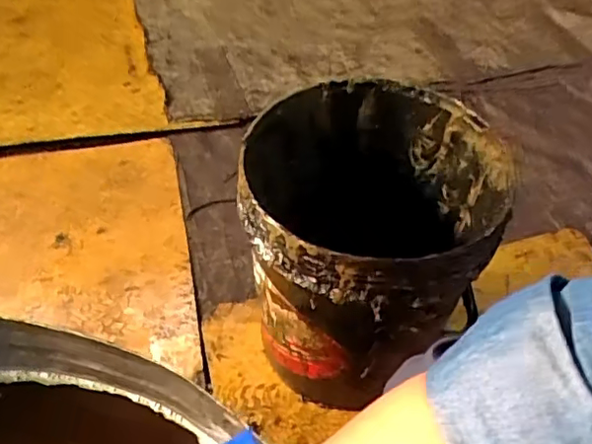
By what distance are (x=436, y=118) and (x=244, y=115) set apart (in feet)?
1.613

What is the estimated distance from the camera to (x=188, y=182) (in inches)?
41.31

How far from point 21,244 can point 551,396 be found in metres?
0.938

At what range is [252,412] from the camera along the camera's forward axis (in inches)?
31.15

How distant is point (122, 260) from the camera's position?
94.5cm

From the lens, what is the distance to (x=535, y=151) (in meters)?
1.051

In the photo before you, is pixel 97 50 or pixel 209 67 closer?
pixel 209 67

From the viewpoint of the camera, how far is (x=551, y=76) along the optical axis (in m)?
1.168

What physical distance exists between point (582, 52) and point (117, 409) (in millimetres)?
1127

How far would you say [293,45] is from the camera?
47.27 inches

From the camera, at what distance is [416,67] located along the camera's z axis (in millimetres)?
1152

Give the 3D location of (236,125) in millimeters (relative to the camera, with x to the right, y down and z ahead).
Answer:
(-111, -179, 1104)

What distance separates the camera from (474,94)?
1.129m

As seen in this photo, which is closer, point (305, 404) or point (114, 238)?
point (305, 404)

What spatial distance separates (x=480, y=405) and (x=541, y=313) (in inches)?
2.05

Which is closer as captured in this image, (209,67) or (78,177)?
(78,177)

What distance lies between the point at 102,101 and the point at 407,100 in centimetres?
71.6

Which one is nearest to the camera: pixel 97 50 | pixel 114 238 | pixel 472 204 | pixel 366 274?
pixel 366 274

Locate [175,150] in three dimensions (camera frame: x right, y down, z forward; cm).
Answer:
(-22.4, -13.2, 109.7)

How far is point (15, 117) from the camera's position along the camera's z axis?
119.3 centimetres

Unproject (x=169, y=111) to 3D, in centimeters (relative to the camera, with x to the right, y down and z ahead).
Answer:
(-25.0, -21.7, 116.8)

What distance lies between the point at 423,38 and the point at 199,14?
49.2 centimetres

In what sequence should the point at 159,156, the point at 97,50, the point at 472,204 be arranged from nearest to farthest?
the point at 472,204
the point at 159,156
the point at 97,50
